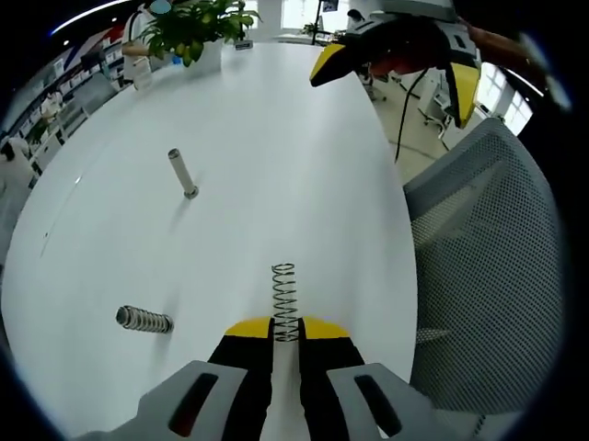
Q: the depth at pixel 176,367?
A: Roughly 10.7cm from the viewpoint.
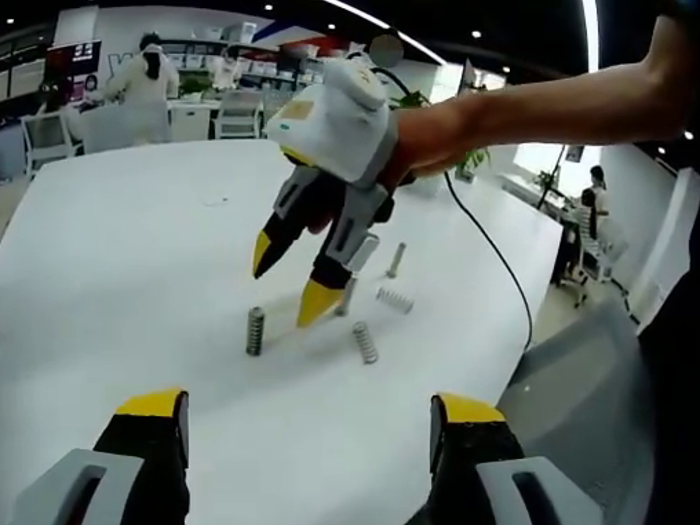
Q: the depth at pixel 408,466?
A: Roughly 21.0cm from the viewpoint.
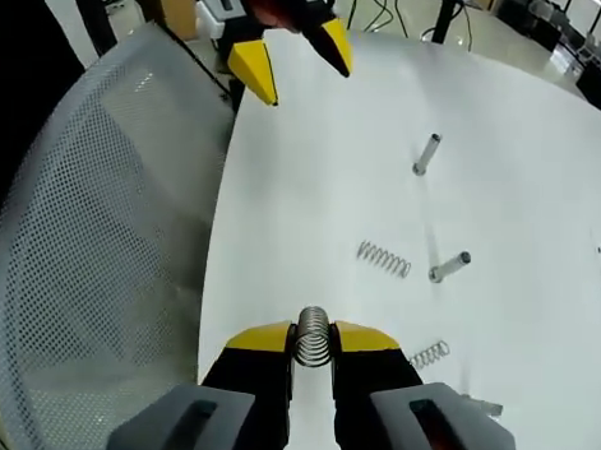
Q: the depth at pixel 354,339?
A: Roughly 9.3cm from the viewpoint.
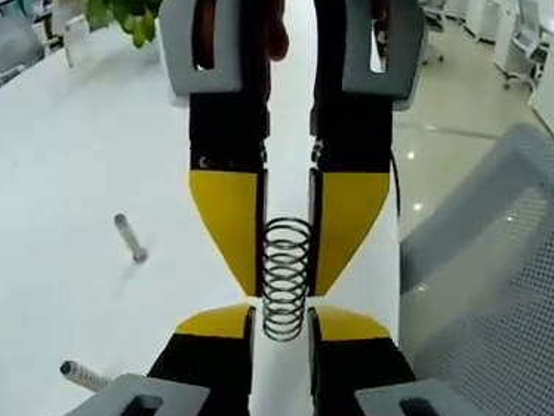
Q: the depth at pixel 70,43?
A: Roughly 65.2cm from the viewpoint.
